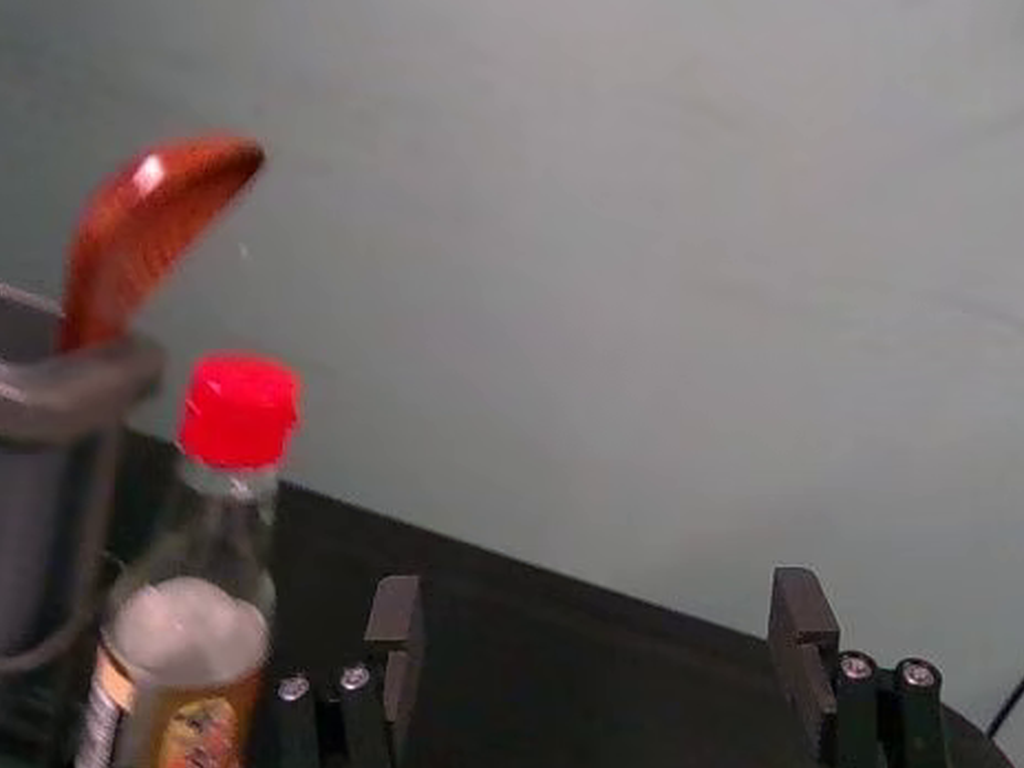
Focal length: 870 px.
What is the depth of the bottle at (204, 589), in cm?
25.5
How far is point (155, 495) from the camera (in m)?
0.477
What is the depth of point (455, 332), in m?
0.798
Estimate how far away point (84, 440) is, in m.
0.240
